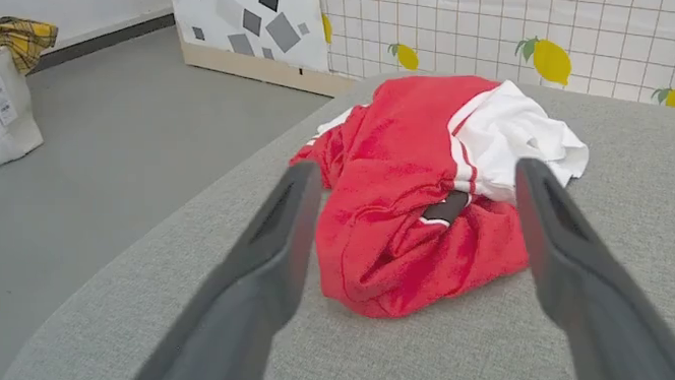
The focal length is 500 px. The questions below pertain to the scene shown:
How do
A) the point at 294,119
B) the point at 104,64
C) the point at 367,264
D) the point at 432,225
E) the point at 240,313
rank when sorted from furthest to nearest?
the point at 104,64 → the point at 294,119 → the point at 432,225 → the point at 367,264 → the point at 240,313

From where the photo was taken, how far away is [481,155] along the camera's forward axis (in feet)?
1.076

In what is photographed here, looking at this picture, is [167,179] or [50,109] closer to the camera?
[167,179]

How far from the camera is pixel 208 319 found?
0.074 m

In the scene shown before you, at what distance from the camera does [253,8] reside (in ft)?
4.371

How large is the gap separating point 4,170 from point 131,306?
108.7 centimetres

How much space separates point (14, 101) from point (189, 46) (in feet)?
1.708

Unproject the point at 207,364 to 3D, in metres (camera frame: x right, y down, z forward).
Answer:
(-0.016, 0.022, 0.068)

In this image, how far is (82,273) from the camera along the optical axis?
90.5cm

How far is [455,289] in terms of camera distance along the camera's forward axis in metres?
0.276

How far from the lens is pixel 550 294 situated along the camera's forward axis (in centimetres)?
8.3

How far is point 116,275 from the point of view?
14.37 inches

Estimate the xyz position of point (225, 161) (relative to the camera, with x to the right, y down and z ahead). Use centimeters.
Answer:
(-25.0, -6.9, 115.1)

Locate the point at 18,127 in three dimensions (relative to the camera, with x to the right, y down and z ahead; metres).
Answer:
(-0.734, -0.148, 1.214)

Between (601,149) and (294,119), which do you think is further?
(294,119)

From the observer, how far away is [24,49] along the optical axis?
1.185 m

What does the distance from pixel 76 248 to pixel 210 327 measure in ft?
3.309

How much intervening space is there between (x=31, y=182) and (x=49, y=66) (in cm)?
74.2

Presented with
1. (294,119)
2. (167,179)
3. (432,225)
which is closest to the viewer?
(432,225)

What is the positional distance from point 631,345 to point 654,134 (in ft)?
1.364

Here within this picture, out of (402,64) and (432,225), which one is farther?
(402,64)

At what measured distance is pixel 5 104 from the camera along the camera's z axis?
1.165 m

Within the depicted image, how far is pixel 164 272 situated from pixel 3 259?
2.551ft
